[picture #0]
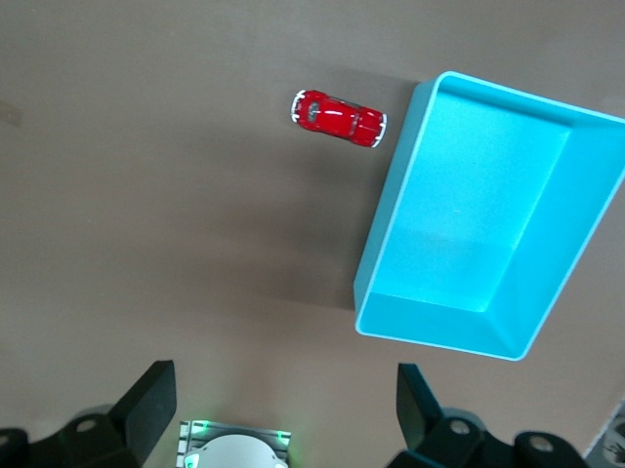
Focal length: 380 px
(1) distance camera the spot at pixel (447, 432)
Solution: Roughly 10.2 centimeters
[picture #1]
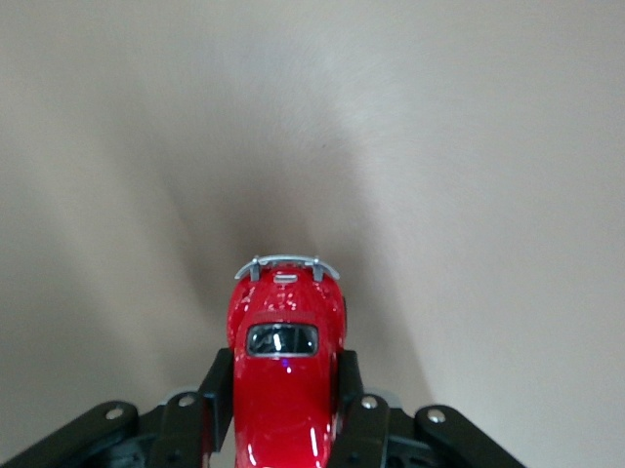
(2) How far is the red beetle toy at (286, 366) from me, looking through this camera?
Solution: Roughly 13.2 centimeters
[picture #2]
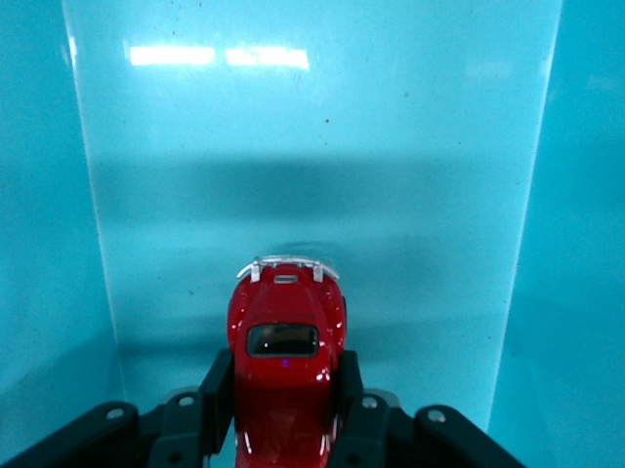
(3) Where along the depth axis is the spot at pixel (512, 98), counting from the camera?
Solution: Roughly 18.4 centimeters
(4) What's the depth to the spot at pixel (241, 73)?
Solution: Roughly 16.4 centimeters
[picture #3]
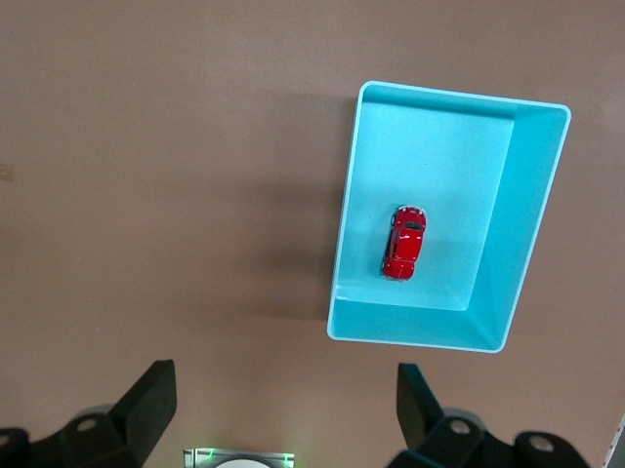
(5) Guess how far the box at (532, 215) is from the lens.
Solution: Roughly 45.8 centimeters
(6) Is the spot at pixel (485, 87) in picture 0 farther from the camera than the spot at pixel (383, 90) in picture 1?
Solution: Yes
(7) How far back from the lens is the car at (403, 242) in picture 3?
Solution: Roughly 52.2 centimeters
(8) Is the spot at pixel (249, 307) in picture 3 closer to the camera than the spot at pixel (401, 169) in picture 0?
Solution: No
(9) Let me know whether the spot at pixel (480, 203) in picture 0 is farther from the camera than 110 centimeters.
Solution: No
